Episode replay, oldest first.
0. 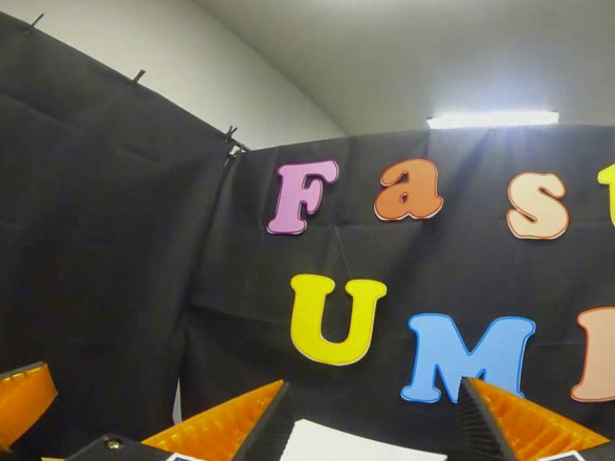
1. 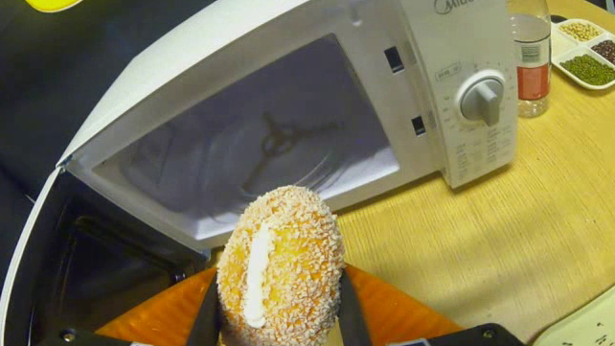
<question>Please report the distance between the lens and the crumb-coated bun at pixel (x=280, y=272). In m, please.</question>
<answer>It's 0.12 meters away.</answer>
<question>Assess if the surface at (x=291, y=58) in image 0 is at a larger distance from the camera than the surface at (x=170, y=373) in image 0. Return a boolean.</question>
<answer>true</answer>
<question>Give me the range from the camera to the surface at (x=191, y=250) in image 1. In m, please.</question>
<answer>The surface at (x=191, y=250) in image 1 sits about 0.37 meters away.</answer>
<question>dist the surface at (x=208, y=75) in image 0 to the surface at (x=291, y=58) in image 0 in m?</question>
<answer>My estimate is 0.80 meters.</answer>
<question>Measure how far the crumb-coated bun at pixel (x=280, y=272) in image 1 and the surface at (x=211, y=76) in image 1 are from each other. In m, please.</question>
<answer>Estimated: 0.15 meters.</answer>
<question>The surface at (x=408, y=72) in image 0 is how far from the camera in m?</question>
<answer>The surface at (x=408, y=72) in image 0 sits about 2.53 meters away.</answer>
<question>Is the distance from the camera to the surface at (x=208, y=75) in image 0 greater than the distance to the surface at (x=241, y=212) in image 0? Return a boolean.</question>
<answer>true</answer>
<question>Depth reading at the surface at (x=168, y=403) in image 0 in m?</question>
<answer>1.04 meters.</answer>
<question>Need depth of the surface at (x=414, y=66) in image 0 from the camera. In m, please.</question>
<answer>It's about 2.43 meters away.</answer>
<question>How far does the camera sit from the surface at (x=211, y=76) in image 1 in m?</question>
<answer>That's 0.19 meters.</answer>
